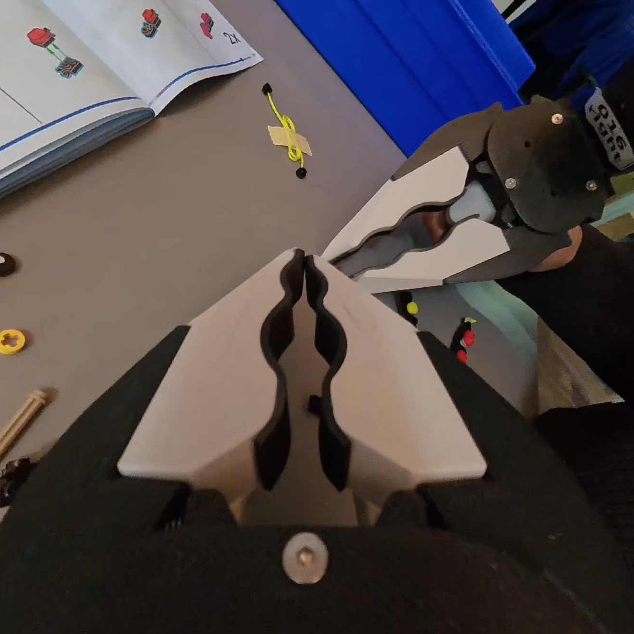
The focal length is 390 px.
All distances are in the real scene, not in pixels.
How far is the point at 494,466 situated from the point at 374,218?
0.16 meters

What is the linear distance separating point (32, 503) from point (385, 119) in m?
0.37

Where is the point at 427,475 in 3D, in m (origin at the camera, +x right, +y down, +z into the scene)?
(0.019, 0.026, 0.066)

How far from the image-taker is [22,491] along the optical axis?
6.2 centimetres

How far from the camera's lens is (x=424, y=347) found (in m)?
0.09

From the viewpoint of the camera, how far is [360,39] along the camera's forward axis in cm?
31.0

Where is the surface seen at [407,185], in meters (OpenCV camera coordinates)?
(0.051, -0.073, 0.209)

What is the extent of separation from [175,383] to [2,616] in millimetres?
40

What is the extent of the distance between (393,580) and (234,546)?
2.1 cm

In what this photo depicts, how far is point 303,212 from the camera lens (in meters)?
0.24

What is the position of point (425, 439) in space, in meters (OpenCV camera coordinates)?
(0.020, 0.022, 0.071)

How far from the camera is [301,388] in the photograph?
0.634ft

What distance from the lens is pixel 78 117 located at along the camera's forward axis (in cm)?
14.5

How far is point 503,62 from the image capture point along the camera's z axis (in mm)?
437

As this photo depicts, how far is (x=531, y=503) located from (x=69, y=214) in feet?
0.57

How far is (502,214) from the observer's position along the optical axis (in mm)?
208

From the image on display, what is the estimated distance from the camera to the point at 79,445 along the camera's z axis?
6.9 cm
